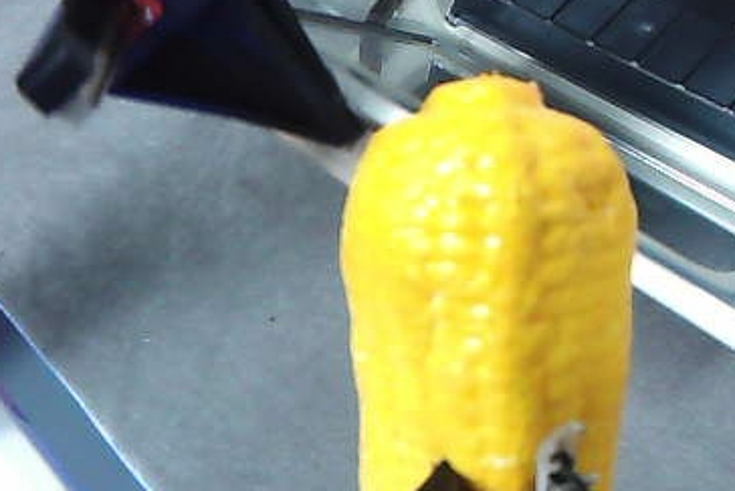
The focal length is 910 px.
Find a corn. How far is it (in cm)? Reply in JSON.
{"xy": [491, 213], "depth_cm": 11.5}
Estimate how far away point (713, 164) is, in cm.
39.7
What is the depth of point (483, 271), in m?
0.12
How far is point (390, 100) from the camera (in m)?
0.36
